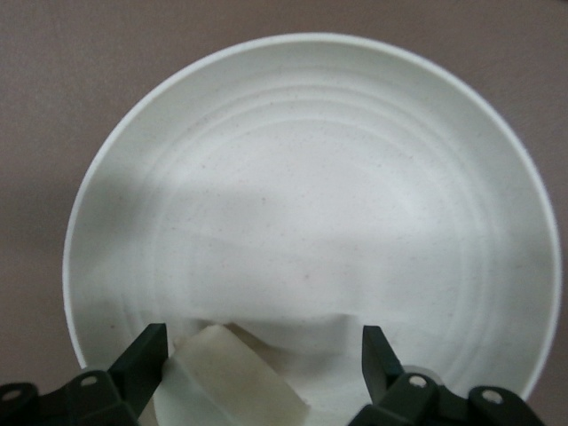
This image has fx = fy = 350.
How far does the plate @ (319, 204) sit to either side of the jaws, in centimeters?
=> right by 2.5
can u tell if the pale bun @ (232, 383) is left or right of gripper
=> left
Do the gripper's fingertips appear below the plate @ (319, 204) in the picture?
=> yes
